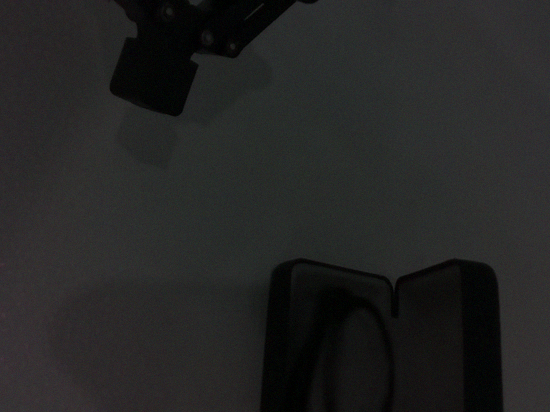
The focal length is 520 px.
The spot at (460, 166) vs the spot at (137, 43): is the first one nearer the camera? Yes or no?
No.
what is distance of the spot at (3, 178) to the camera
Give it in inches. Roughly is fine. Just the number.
7
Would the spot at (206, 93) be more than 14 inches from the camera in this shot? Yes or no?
No.
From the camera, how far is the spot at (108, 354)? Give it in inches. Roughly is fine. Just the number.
8
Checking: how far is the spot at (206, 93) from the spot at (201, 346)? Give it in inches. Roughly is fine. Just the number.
5
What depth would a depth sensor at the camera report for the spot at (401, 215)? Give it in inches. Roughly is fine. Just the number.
12
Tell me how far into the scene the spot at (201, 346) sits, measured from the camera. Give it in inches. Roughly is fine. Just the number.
9
